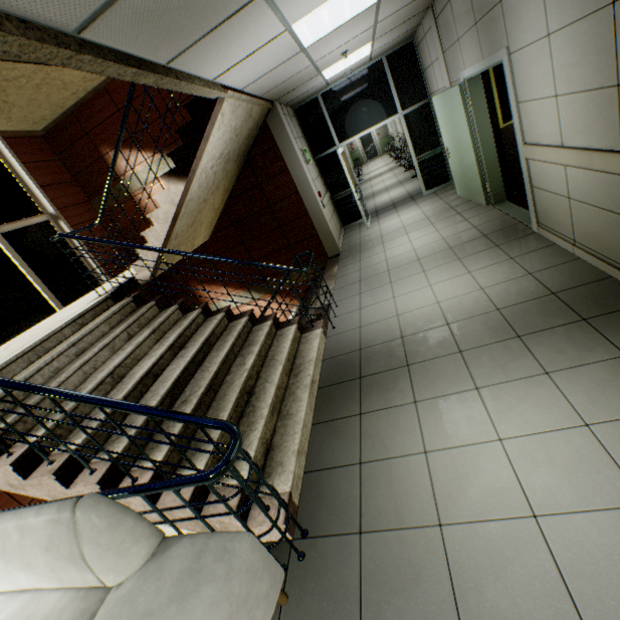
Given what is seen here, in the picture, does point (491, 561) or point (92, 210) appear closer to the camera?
point (491, 561)

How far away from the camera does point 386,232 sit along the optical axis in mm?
7187

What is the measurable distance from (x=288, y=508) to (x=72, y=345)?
3022 millimetres

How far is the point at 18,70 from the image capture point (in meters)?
4.73

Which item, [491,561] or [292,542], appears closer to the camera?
[491,561]

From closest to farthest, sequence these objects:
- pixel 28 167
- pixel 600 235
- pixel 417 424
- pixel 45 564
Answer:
pixel 45 564
pixel 417 424
pixel 600 235
pixel 28 167

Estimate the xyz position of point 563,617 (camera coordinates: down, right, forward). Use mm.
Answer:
(1347, 1108, 1439)

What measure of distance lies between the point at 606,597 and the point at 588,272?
2.83m

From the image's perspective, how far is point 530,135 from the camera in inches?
143

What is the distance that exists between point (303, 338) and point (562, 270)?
298cm

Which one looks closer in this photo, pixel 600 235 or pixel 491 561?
pixel 491 561

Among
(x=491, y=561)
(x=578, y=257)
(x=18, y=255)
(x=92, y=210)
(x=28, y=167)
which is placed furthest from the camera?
(x=92, y=210)

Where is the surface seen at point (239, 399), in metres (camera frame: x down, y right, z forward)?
(0.88, -0.70, 3.17)

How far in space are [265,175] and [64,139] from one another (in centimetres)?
458

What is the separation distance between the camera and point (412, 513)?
6.74ft

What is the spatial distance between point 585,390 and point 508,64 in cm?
347

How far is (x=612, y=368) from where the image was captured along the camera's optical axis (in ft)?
7.53

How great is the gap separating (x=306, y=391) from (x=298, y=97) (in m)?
6.67

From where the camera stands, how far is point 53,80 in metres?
5.38

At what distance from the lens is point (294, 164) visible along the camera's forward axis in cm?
661

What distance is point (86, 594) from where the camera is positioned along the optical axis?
1.84 meters

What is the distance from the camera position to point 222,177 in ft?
19.1

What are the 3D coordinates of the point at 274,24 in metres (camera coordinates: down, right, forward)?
(-2.68, -0.33, 2.99)
